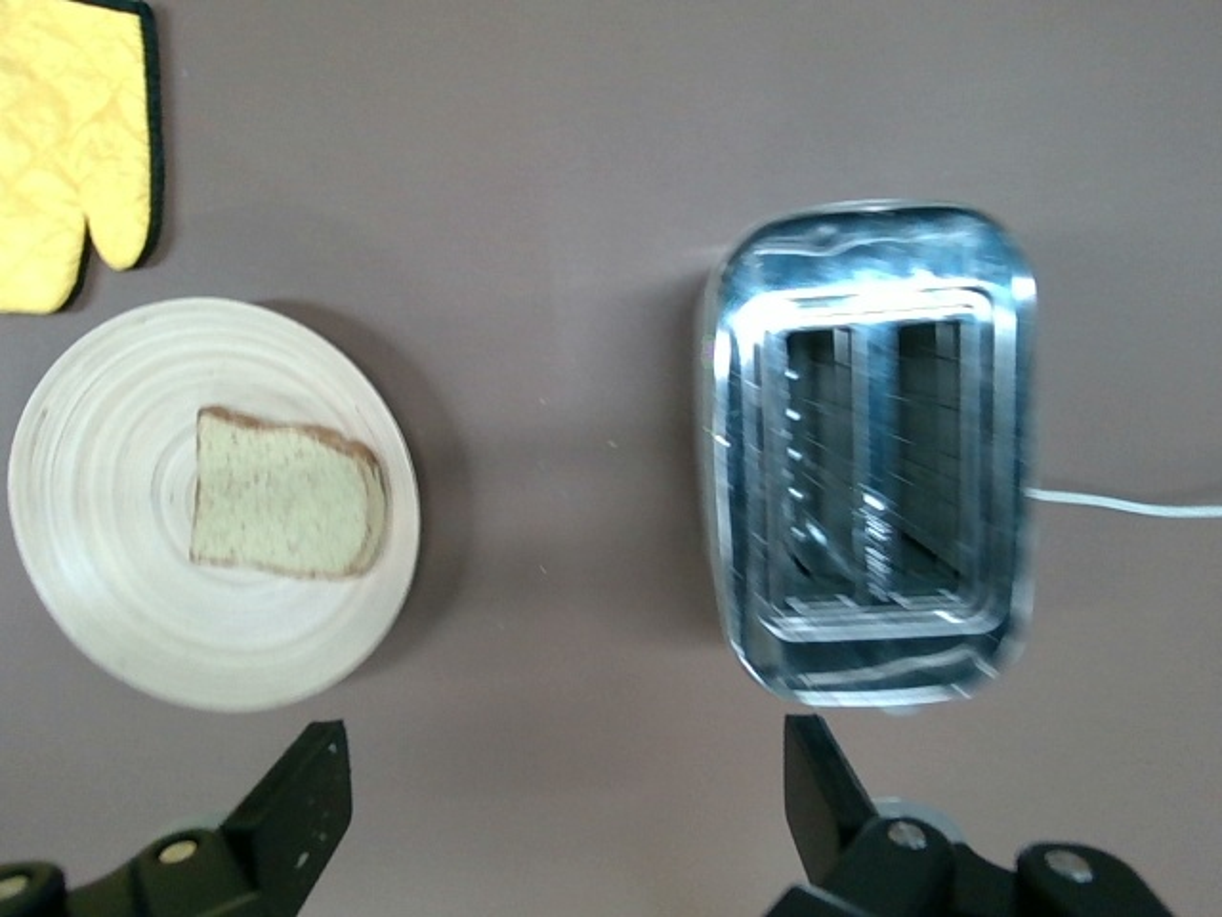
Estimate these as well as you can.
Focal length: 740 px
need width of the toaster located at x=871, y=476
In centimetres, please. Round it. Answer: 16
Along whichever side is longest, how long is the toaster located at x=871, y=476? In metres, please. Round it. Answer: 0.25
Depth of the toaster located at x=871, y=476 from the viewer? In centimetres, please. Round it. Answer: 37
